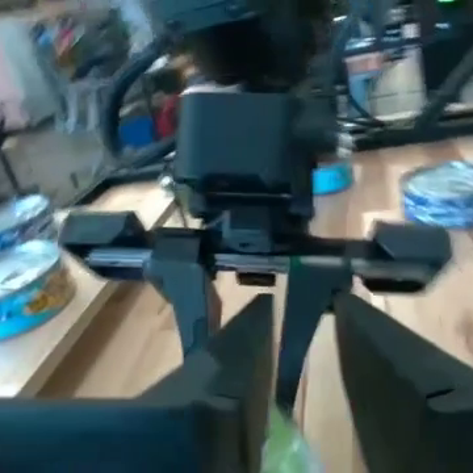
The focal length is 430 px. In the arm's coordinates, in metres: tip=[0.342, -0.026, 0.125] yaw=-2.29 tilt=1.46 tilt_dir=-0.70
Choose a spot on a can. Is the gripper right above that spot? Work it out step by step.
Can: at (15, 289)
Spot straight below the gripper: below the picture
Gap right in the picture: about -0.199 m
Gap up in the picture: about 0.153 m
Picture right, in the arm's axes = (cos(yaw), sin(yaw)) = (cos(-2.29), sin(-2.29)) = (-0.659, -0.752)
Picture up, in the arm's axes = (-sin(yaw), cos(yaw)) = (0.752, -0.659)
Move = gap right * picture right + gap up * picture up = -0.199 * (-0.659, -0.752) + 0.153 * (0.752, -0.659) = (0.246, 0.049) m
Target = tip + move = (0.342, -0.026) + (0.246, 0.049) = (0.588, 0.023) m
Length of the move = sqrt(0.246^2 + 0.049^2) = 0.251 m
Lined up (within 0.02 m)? 0.251 >= 0.02, so no
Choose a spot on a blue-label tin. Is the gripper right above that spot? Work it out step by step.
Blue-label tin: at (19, 222)
Spot straight below the gripper: below the picture
Gap right in the picture: about -0.270 m
Gap up in the picture: about 0.286 m
Picture right, in the arm's axes = (cos(yaw), sin(yaw)) = (cos(-2.29), sin(-2.29)) = (-0.659, -0.752)
Picture up, in the arm's axes = (-sin(yaw), cos(yaw)) = (0.752, -0.659)
Move = gap right * picture right + gap up * picture up = -0.270 * (-0.659, -0.752) + 0.286 * (0.752, -0.659) = (0.393, 0.015) m
Target = tip + move = (0.342, -0.026) + (0.393, 0.015) = (0.735, -0.011) m
Length of the move = sqrt(0.393^2 + 0.015^2) = 0.393 m
Lined up (within 0.02 m)? 0.393 >= 0.02, so no
